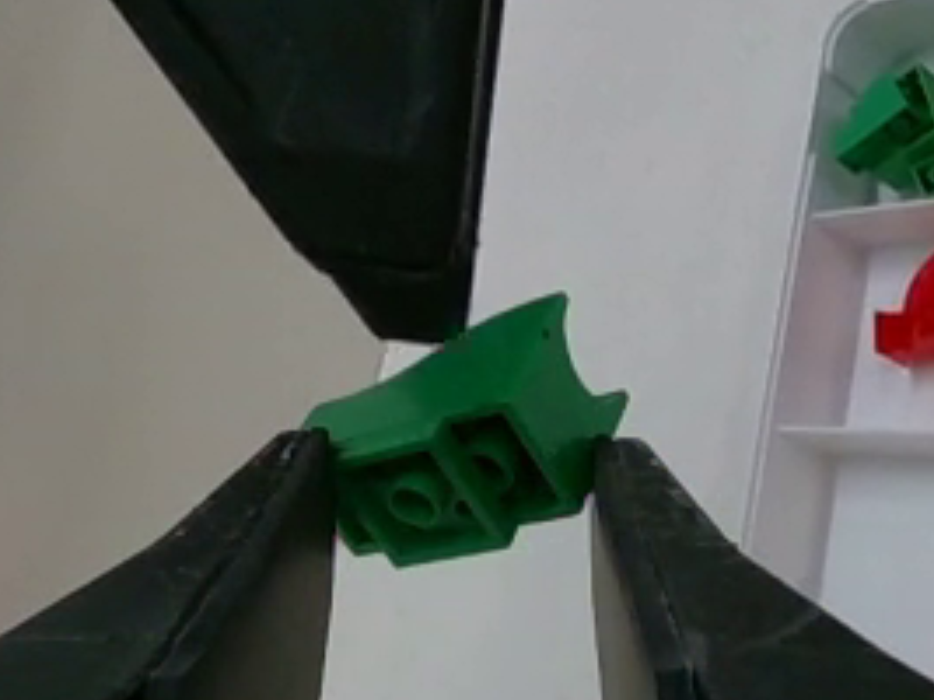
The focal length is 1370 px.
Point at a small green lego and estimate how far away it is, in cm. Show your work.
Location: (473, 418)
Opposite edges: (338, 513), (586, 390)
Size in the image = √((586 − 338)² + (513 − 390)²) = 277 px
Physical size ≈ 3.0 cm
Distance from the camera = focal length × physical size ÷ size in the image = 1370 × 3.0 ÷ 277 = 14.8 cm
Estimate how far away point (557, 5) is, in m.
0.749
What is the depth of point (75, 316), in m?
0.640
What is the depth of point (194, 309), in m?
0.681
